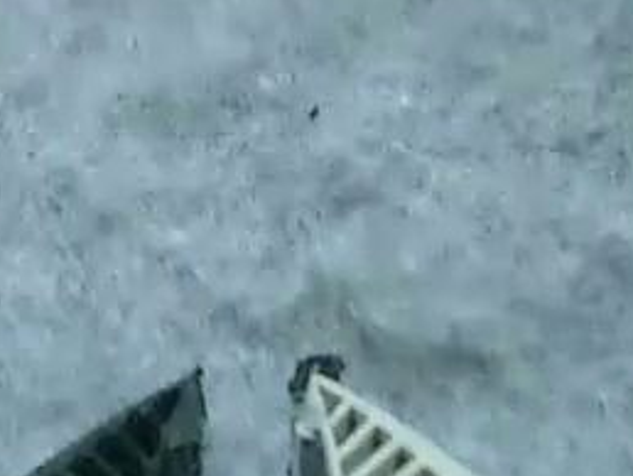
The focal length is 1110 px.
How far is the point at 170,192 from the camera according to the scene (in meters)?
0.17

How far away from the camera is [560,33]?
0.16 metres

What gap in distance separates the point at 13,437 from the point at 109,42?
0.213 feet

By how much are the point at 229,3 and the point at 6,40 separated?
0.04 m

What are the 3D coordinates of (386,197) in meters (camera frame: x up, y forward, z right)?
(0.006, 0.161, 0.010)

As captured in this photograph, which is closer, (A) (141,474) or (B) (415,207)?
(A) (141,474)

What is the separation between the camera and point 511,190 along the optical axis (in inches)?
6.21

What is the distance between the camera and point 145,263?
0.545 ft

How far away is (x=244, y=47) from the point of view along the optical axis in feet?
0.57

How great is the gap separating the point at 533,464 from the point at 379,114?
0.179 ft

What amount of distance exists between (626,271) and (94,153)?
0.08 meters

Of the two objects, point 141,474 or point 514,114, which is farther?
point 514,114

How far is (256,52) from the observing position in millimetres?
172

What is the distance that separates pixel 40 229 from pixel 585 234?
8.2cm

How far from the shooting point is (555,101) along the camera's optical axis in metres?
0.16

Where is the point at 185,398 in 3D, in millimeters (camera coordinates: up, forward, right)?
(-19, 130, -15)

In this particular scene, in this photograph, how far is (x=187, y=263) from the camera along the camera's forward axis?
0.17 m

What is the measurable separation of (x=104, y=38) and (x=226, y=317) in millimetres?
53

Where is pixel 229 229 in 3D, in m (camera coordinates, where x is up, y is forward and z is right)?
(0.001, 0.165, -0.013)

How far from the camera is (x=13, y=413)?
0.16m
